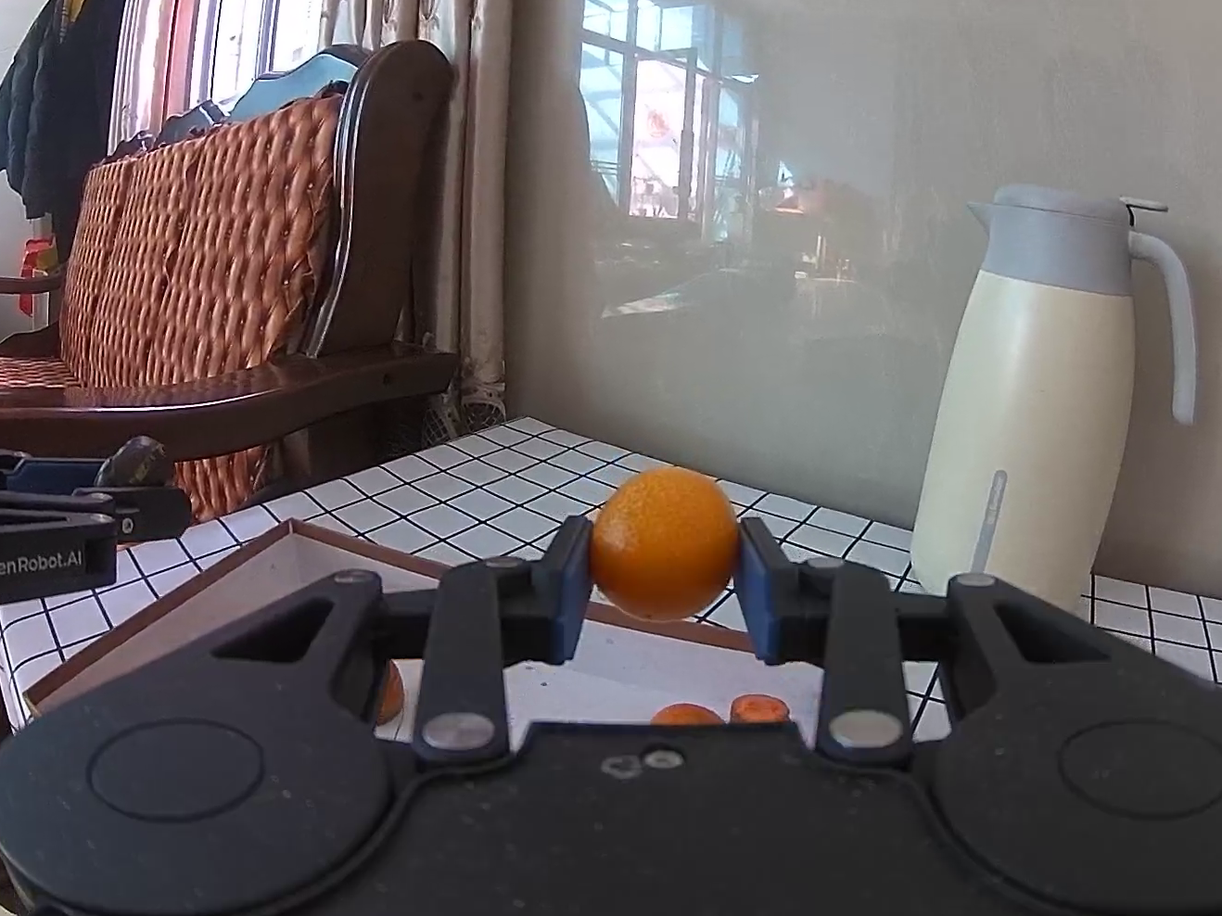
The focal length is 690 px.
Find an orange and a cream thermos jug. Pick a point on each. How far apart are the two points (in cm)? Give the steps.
Orange: pixel (663, 545), depth: about 12.8 cm
Cream thermos jug: pixel (1034, 403), depth: about 35.8 cm
Gap across the image: about 21.3 cm
Depth gap = 35.8 - 12.8 = 23.0 cm
Distance = sqrt(gap across the image^2 + depth gap^2) = sqrt(21.3^2 + 23.0^2) = 31.3 cm
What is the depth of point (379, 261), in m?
0.662
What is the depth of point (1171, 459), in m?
0.423
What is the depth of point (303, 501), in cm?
48.3
